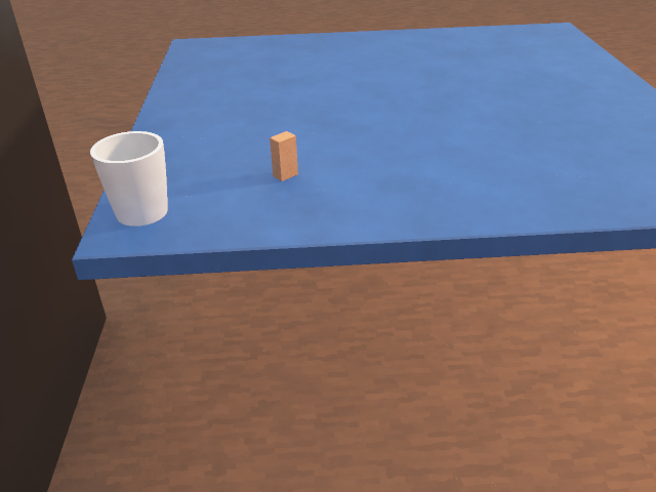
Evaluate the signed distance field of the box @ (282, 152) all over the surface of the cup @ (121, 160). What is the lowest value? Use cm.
12.6

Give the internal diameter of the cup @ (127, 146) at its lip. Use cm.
6.5

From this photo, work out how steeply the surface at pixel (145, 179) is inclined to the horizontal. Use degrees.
84

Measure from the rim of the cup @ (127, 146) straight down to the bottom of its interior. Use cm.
8.0

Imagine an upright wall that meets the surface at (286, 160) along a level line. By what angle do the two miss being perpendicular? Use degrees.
90

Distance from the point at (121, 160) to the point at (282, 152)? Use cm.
18.1

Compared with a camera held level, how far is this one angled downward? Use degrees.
35

